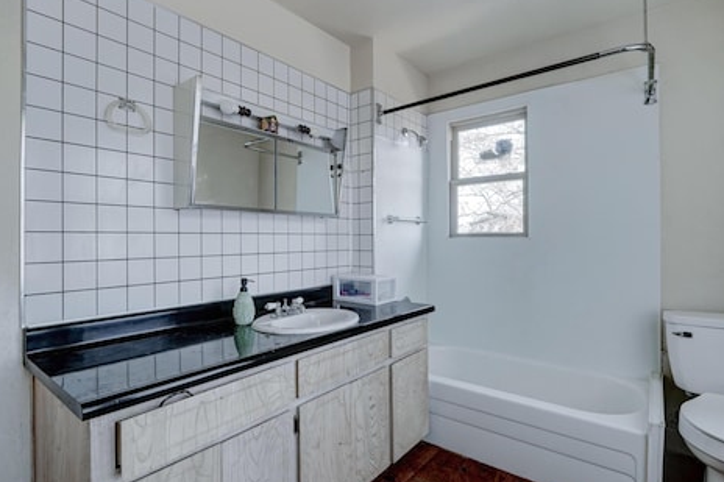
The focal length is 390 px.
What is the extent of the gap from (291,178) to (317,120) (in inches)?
18.3

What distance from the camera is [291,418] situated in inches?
53.5

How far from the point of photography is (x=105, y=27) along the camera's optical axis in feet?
4.53

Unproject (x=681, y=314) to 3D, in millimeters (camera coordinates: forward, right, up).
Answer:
(1962, 1540, -354)

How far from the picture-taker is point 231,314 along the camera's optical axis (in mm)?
1782

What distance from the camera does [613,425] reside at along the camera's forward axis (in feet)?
5.63

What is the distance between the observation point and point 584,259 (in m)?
2.37

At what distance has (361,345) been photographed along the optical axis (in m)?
1.68

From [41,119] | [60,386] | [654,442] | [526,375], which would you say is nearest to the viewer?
[60,386]

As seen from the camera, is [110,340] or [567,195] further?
[567,195]

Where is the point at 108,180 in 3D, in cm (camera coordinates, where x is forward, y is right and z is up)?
(139, -94, 23)

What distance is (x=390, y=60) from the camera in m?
2.61

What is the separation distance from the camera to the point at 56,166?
126 centimetres

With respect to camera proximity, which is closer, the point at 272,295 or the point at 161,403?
the point at 161,403

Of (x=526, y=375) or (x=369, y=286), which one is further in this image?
(x=526, y=375)

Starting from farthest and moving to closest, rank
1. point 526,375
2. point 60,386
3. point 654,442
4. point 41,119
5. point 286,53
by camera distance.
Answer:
1. point 526,375
2. point 286,53
3. point 654,442
4. point 41,119
5. point 60,386

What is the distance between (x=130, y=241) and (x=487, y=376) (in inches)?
90.7

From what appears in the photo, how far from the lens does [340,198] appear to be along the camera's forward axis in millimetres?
2411

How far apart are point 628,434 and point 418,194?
1795 millimetres

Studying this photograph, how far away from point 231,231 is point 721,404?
2233mm

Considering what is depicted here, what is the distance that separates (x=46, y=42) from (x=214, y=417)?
1.34 meters

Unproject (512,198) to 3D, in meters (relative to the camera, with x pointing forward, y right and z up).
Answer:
(2.66, 1.01, 0.29)

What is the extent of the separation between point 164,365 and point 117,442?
24 centimetres
